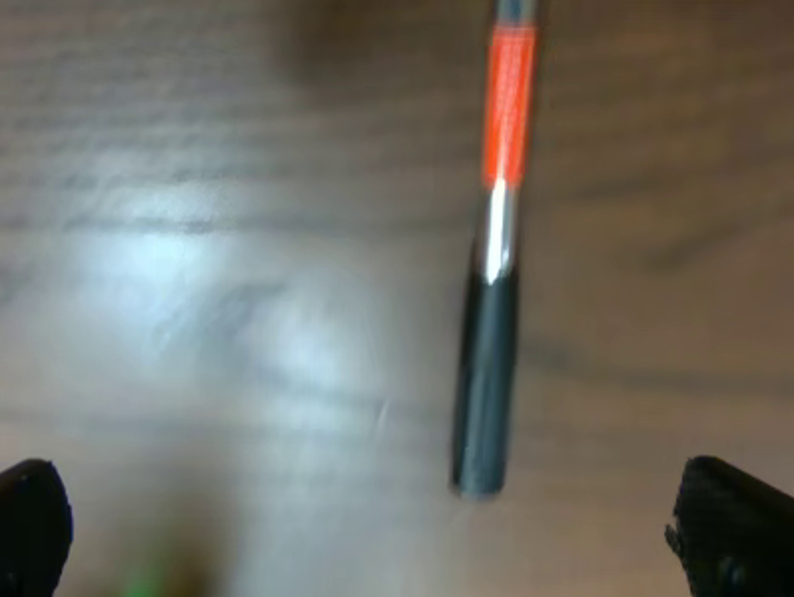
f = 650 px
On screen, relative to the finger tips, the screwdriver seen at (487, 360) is higher.
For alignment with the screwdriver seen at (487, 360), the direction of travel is right.
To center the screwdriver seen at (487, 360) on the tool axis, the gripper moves 0.035 meters to the right and 0.023 meters down.
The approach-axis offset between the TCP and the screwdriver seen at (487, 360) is 0.079 meters.
